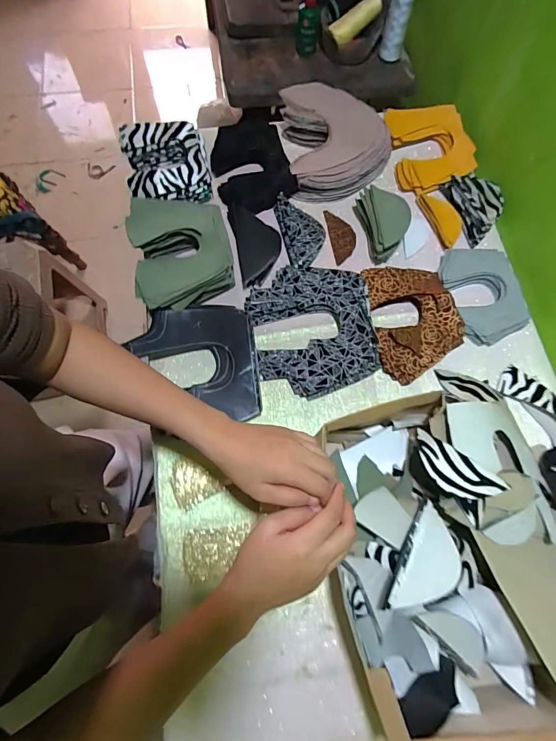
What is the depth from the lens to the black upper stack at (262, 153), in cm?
69.1
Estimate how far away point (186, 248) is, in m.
0.59
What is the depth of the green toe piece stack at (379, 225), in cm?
64.5
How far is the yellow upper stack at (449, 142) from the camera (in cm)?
71.0
